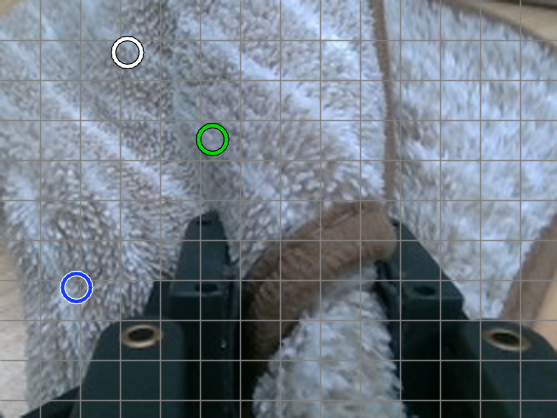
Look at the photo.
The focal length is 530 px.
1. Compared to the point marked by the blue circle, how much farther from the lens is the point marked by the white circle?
1.6 inches
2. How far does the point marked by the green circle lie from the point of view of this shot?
3.9 inches
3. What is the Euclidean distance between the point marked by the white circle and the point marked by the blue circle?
2.7 inches
